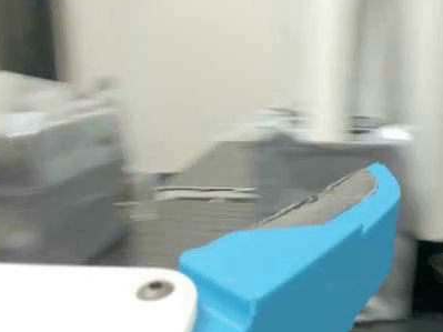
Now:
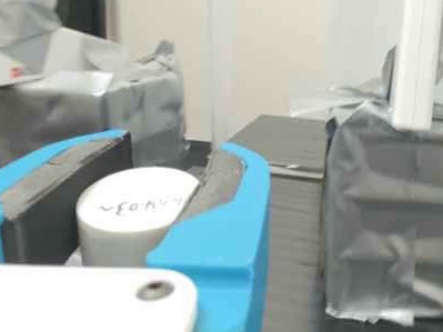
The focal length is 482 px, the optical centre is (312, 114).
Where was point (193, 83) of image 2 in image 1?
[152, 117]
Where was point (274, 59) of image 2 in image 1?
[231, 86]
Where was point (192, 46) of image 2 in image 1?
[148, 79]
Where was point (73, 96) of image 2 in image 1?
[1, 137]
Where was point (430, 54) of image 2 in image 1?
[337, 72]
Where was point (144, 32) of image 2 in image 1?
[99, 70]
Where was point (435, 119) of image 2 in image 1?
[349, 131]
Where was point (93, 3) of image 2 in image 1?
[44, 45]
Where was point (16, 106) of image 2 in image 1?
out of view
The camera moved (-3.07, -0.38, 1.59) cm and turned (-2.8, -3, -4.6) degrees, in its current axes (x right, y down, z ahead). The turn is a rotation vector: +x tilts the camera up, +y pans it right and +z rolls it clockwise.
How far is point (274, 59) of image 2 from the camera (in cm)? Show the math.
In image 1: (231, 86)
Lens distortion: small
Without the rotation = (231, 86) rotated by (2.8, 3, 4.6) degrees = (260, 57)
Shift in x = 260 − 274 = -14 px
Pixels from centre = 260 − 312 = -52 px
Depth = (focal length × move right − pixels from centre × move ahead) / shift = (482 × (-3.07) − (-52) × 1.59) / (-14) = (-1479.74 − (-82.68)) / (-14) = -1397.06 / (-14) = 99.8 cm
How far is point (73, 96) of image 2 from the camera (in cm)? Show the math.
In image 1: (1, 137)
Lens distortion: too large to triangulate
Depth ≈ 29.5 cm
